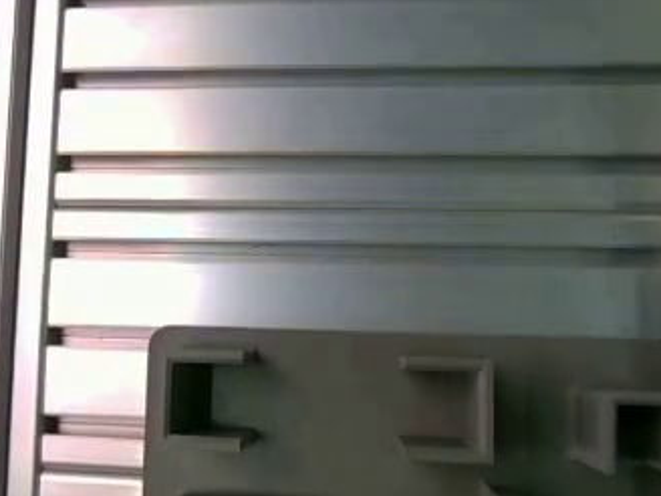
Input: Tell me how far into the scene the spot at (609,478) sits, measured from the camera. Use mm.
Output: 333 millimeters, roughly.
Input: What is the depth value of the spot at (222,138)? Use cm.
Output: Maybe 35.6 centimeters.
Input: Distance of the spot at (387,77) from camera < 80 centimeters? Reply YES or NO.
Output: YES.
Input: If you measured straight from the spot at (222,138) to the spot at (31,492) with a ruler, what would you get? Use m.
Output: Somewhere around 0.180 meters.
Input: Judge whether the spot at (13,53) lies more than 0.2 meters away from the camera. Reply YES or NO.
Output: YES.
